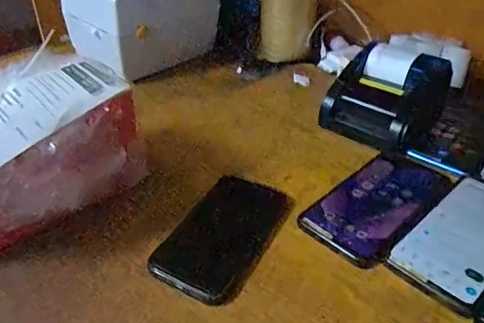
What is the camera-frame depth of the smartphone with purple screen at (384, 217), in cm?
43.8
